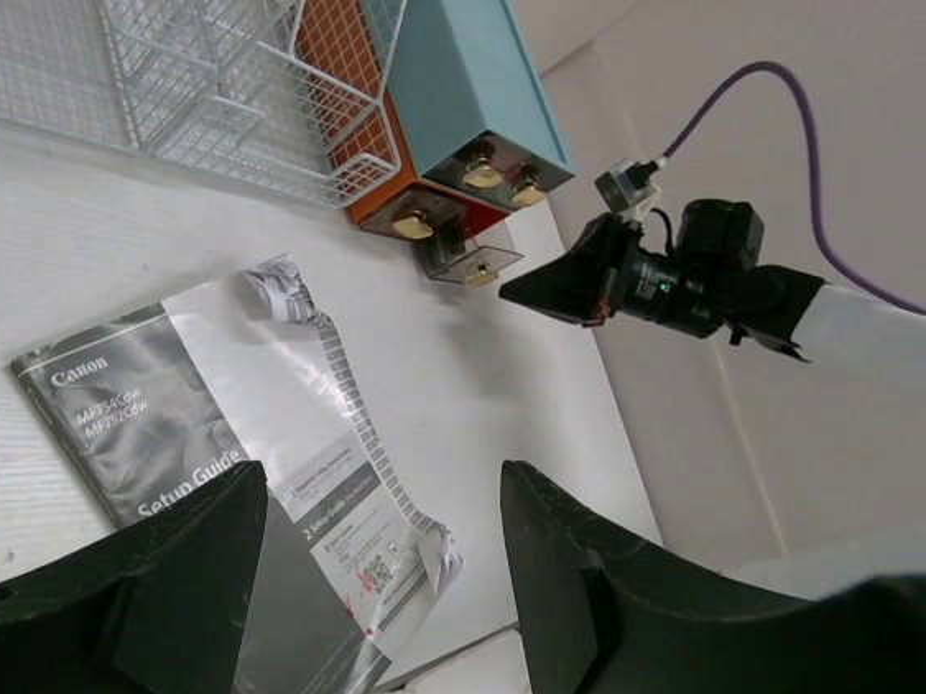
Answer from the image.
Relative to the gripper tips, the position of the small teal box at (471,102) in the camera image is higher.
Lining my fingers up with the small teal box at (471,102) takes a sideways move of 2.3 inches right.
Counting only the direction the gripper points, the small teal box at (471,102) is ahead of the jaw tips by 15.5 inches.
